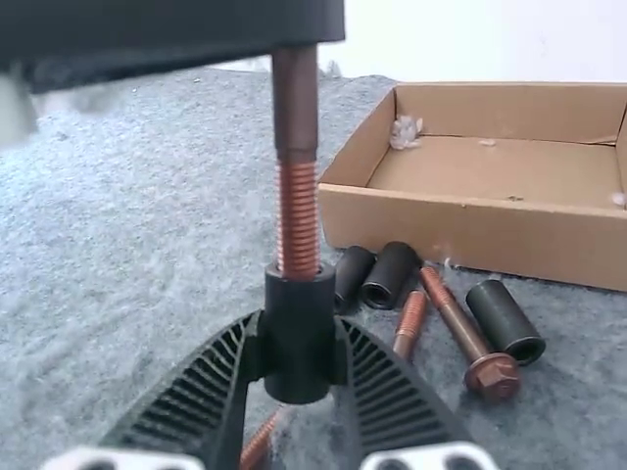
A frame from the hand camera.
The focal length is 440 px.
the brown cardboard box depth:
18.8 centimetres.
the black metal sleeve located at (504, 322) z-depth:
18.1 centimetres.
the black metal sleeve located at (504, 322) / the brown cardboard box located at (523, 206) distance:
5.0 centimetres.
